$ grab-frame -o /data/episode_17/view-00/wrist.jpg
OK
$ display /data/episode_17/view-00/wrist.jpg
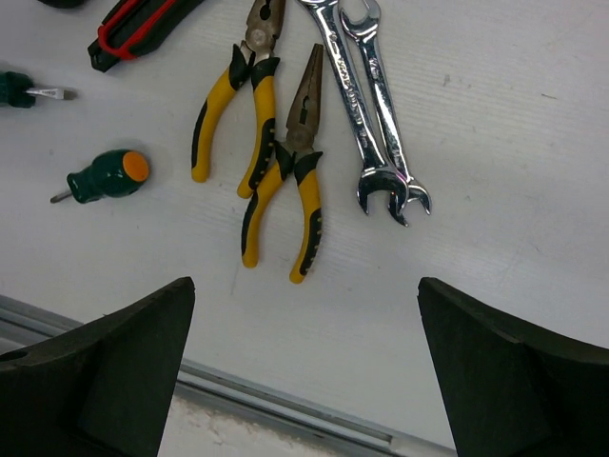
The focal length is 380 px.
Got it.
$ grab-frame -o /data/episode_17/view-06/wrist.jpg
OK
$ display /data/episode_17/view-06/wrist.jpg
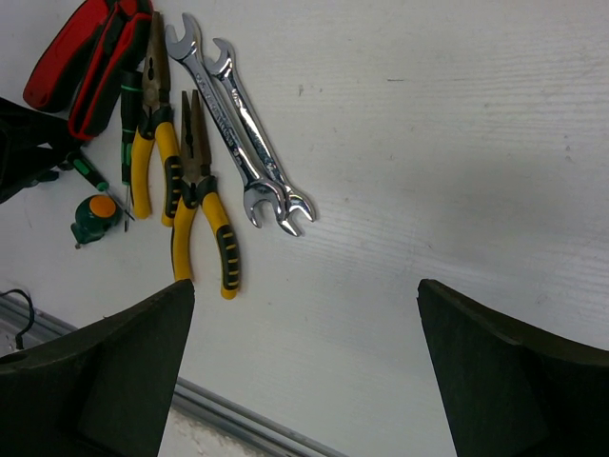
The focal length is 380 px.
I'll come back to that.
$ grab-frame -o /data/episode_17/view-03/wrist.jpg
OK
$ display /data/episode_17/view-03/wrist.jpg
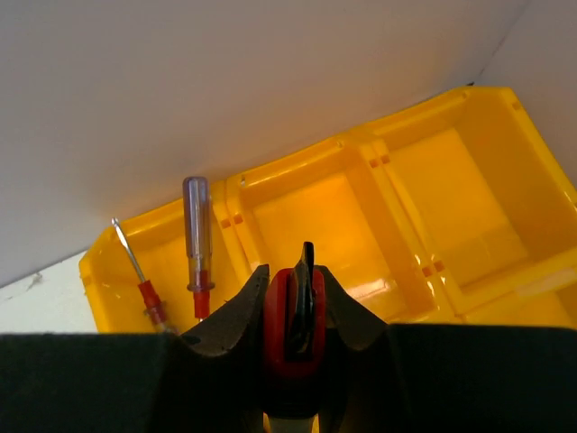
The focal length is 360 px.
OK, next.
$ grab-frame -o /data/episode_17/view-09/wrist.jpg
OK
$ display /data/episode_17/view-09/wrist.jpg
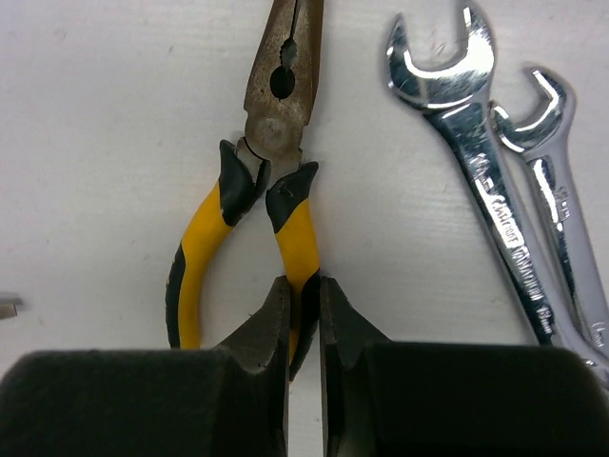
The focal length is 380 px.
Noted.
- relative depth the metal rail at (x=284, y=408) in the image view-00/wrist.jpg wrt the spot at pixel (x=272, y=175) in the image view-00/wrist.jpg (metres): 0.06
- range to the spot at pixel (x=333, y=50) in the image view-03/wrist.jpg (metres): 0.23
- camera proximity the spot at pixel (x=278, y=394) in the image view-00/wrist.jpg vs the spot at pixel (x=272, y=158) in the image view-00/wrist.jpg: spot at pixel (x=272, y=158) in the image view-00/wrist.jpg
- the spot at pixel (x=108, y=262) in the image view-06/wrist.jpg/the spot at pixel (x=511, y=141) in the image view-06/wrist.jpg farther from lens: spot at pixel (x=108, y=262) in the image view-06/wrist.jpg
